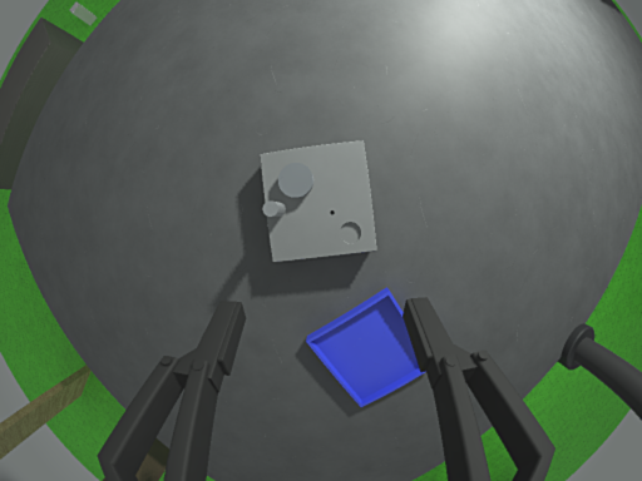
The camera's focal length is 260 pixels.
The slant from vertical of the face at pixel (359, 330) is 90°.
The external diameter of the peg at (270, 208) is 1.4 cm.
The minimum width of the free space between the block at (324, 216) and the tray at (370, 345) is 5.0 cm.
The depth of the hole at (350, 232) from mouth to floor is 0.3 cm.
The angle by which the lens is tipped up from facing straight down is 6°.
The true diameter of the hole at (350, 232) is 2.2 cm.
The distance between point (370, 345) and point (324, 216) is 16.9 cm.
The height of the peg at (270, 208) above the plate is 3.8 cm.
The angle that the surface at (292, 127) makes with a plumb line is 90°.
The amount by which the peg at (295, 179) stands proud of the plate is 1.0 cm.
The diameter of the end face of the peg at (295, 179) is 3.5 cm.
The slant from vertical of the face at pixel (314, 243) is 90°.
